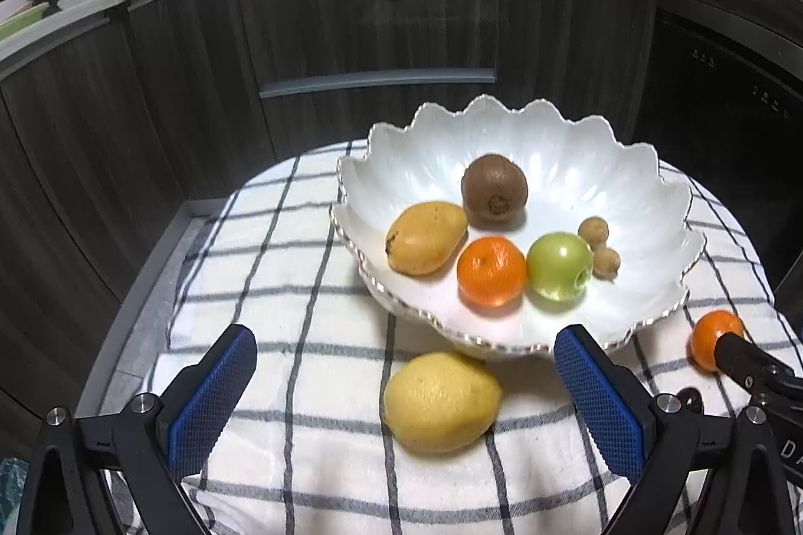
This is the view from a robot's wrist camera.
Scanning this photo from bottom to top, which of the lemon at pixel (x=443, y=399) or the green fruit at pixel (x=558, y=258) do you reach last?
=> The green fruit
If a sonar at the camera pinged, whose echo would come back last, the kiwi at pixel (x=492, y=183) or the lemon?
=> The kiwi
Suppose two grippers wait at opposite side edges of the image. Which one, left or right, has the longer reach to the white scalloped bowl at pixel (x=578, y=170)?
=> Left
